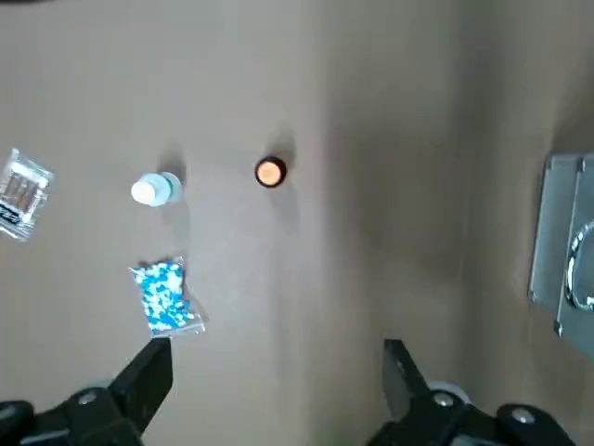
the spot at column 12, row 304 / the blue-speckled packet at column 163, row 295 distance:
25.9 cm
est. distance the brown bottle at column 270, row 171 to the spot at column 324, row 388:
40.7 cm
3D distance between the small white bottle at column 156, row 189 and the spot at column 489, row 220:
52.3 cm
the brown bottle at column 270, row 171 camera distance:
47.9 cm
